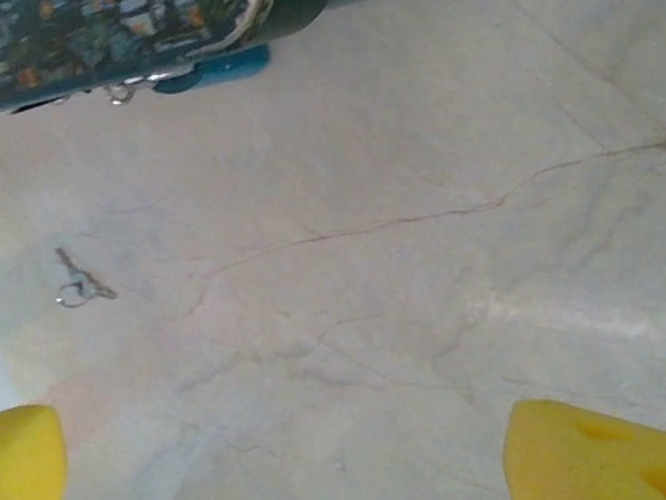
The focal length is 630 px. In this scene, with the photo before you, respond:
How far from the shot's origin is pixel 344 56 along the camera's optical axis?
0.523ft

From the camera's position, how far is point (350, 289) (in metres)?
0.195

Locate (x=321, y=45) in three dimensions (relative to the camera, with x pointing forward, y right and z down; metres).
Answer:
(0.162, -0.003, -0.054)

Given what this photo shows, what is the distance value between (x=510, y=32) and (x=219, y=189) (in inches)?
4.45

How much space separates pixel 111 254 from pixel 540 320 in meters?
0.194

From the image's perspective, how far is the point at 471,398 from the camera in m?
0.184

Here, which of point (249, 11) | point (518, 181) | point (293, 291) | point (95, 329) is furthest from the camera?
point (95, 329)

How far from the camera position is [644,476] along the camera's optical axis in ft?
0.242

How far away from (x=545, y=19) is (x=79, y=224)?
0.231 m

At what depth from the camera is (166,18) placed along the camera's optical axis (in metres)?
0.084

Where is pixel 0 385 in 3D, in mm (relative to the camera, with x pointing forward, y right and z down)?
(480, -262, 108)

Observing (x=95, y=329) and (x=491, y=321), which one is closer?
(x=491, y=321)

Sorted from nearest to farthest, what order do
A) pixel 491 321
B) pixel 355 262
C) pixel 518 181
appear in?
pixel 518 181
pixel 491 321
pixel 355 262

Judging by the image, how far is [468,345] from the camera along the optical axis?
17.7 cm

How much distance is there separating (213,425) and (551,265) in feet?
0.612

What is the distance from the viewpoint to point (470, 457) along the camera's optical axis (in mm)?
195

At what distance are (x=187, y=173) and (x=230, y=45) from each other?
5.70 inches

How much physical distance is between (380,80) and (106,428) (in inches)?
11.87

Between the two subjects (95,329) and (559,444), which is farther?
(95,329)

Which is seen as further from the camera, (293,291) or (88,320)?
(88,320)

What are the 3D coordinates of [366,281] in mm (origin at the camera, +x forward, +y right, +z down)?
(189, 10, 9)

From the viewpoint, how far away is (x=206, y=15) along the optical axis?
0.079 meters

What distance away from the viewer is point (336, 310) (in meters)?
0.203
